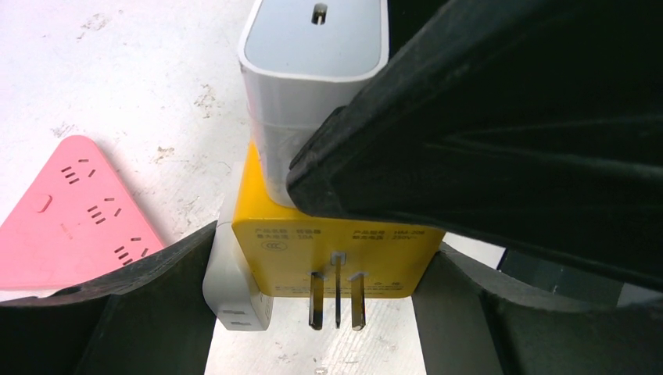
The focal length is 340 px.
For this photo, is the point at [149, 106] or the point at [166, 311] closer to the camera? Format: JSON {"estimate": "point at [166, 311]"}
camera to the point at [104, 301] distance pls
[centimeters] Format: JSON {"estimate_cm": 6.7}
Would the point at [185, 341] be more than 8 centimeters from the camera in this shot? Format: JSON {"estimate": true}
